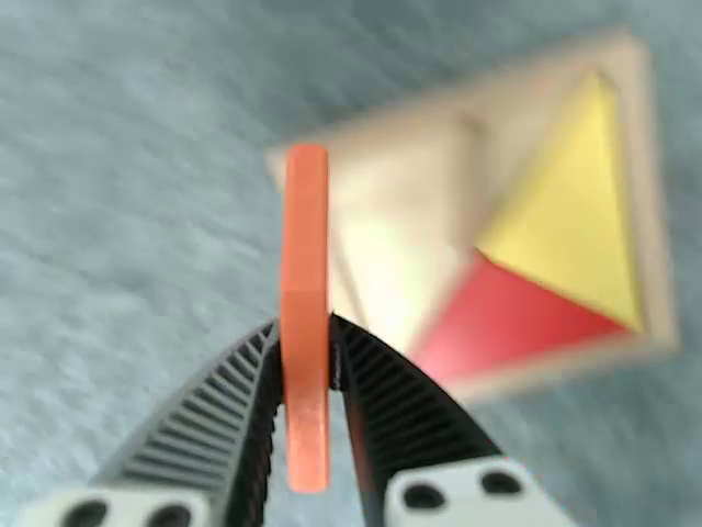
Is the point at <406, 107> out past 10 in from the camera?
nope
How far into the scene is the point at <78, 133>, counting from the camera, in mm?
Somewhere near 157 mm.
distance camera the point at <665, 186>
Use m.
About 0.166 m.
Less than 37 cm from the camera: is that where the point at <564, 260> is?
yep
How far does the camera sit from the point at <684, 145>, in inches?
It's 6.3 in away.
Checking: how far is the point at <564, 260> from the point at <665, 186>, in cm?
Roughly 4.1 cm.
